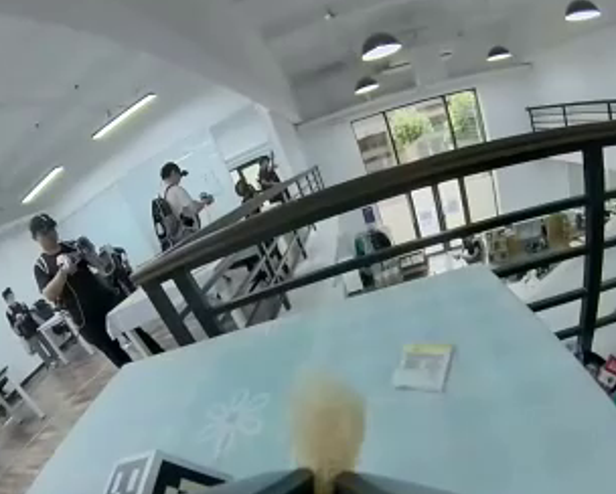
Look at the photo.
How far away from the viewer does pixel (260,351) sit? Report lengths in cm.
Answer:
69.2 cm
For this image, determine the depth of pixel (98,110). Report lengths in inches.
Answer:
171.3 in
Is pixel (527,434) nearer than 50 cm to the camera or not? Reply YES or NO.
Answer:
YES
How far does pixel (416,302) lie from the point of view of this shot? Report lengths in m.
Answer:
0.637 m
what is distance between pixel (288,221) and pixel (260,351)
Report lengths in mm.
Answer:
377 mm
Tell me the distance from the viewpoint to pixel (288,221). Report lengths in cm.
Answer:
88.8 cm
